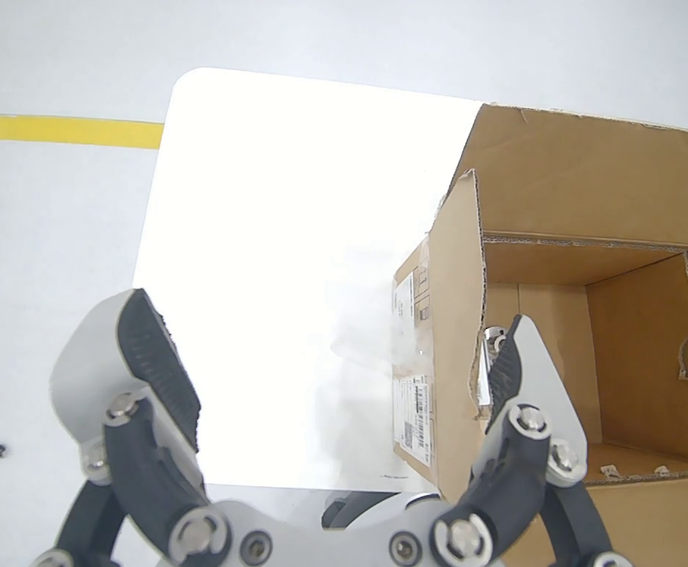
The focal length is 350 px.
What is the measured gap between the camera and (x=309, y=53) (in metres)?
1.340

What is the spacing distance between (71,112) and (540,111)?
4.943ft

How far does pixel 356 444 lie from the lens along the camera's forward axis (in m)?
0.439

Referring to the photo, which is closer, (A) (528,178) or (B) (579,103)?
(A) (528,178)

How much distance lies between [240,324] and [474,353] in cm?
32.3

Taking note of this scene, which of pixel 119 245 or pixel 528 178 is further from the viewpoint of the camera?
pixel 119 245

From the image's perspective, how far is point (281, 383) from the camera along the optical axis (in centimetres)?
44.7

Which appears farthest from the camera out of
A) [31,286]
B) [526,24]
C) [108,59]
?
[526,24]

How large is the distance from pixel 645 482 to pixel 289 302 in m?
0.424

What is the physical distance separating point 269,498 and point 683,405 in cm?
96.0

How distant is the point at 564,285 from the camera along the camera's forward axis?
0.521 meters

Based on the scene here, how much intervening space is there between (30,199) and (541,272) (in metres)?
1.446

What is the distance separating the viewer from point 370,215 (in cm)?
51.9

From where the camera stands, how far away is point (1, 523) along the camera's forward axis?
0.834 m

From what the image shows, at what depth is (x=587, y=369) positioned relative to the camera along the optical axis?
1.618 ft

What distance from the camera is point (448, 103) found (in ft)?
1.912

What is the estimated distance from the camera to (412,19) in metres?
1.438

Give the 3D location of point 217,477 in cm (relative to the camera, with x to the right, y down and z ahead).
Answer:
(-15.6, 23.9, 41.1)

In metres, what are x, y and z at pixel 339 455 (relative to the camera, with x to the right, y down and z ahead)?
(-0.006, 0.219, 0.433)

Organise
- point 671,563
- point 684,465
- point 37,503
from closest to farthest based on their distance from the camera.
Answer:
point 671,563, point 684,465, point 37,503

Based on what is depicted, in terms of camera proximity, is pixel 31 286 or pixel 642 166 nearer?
pixel 642 166

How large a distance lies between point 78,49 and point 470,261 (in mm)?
1703

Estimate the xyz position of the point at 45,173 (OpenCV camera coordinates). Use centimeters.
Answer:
(-99.1, -36.8, 110.8)
